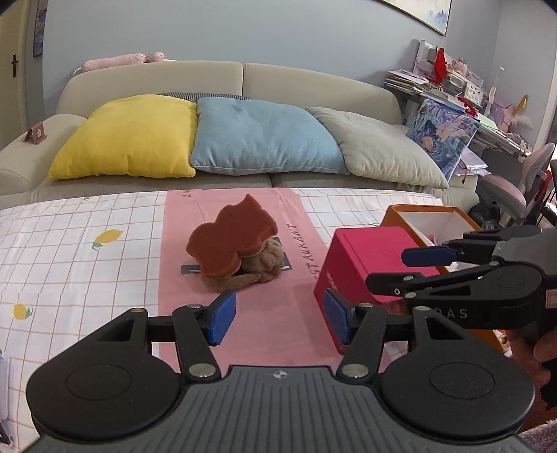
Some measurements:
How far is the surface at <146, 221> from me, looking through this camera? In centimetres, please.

45.3 cm

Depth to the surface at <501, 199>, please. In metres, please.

1.166 m

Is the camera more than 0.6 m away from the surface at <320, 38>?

yes

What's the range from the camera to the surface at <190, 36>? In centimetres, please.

101.2 cm

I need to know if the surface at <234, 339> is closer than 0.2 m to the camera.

no

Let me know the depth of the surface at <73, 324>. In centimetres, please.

25.7 cm

